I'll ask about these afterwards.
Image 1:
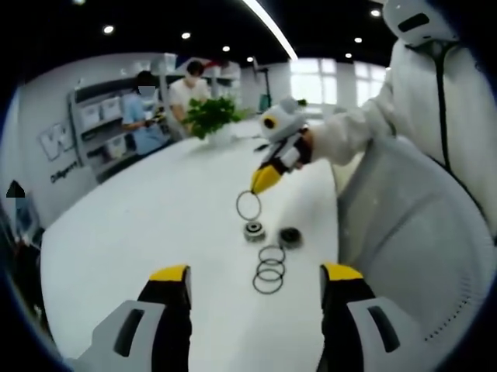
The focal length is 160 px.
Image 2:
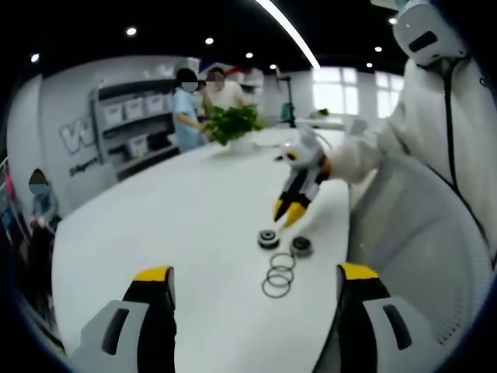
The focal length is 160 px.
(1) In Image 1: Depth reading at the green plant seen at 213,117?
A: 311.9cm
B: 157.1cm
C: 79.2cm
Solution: C
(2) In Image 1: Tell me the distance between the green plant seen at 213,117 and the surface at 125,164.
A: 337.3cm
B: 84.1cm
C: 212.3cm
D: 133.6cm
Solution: C
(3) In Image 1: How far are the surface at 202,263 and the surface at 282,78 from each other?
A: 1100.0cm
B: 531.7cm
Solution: B
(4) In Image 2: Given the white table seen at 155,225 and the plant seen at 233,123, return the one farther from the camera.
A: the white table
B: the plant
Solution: B
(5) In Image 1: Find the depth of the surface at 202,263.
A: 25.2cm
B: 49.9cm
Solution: A
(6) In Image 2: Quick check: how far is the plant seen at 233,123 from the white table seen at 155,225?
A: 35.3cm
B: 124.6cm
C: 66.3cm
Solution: C
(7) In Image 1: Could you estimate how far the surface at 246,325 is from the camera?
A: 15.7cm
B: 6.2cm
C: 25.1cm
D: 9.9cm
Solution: A
